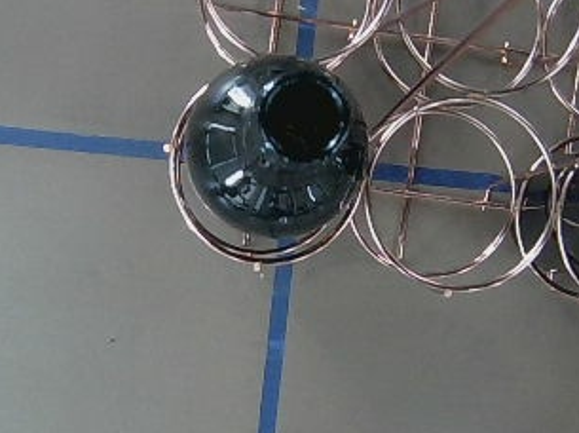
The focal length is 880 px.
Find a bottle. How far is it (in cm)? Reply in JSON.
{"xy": [276, 131], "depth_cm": 24.1}
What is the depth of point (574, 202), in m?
0.394
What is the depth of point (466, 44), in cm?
49.5
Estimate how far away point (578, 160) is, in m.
0.377
